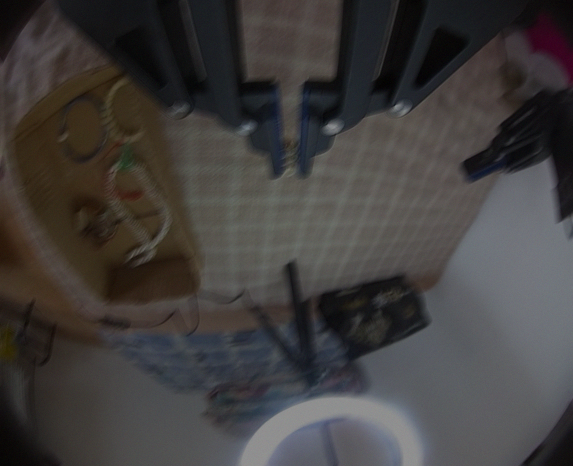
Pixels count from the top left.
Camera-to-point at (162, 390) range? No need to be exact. approx. 98 cm
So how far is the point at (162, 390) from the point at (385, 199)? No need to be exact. approx. 166 cm
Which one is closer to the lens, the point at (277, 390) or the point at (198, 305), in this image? the point at (198, 305)
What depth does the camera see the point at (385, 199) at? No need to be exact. approx. 31 cm
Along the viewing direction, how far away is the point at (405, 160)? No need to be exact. approx. 27 cm
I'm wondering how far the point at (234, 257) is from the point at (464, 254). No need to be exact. approx. 59 cm
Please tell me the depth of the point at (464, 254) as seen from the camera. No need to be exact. approx. 48 cm
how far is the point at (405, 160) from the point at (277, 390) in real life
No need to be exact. approx. 103 cm
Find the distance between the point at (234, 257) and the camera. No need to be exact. approx. 31 cm
